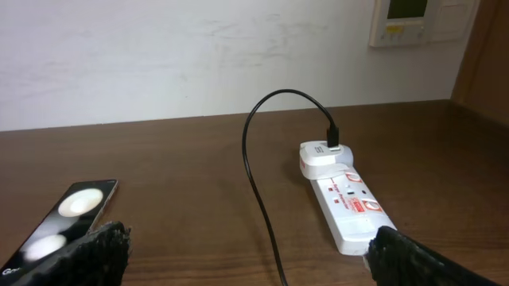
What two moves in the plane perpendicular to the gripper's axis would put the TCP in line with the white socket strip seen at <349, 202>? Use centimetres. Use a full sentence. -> The sideways and vertical offset from the gripper's axis to the white socket strip seen at <349, 202> is 11.7cm right and 12.4cm down.
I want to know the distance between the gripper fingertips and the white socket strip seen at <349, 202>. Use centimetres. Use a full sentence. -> From the fingertips, the distance to the white socket strip seen at <349, 202> comes to 25.0cm.
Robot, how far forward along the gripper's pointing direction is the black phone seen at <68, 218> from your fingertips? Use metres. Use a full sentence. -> The axial distance from the jaws to the black phone seen at <68, 218> is 0.189m.
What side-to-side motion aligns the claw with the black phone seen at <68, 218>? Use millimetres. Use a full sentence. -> The lateral move that lines the hand up with the black phone seen at <68, 218> is 241mm left.
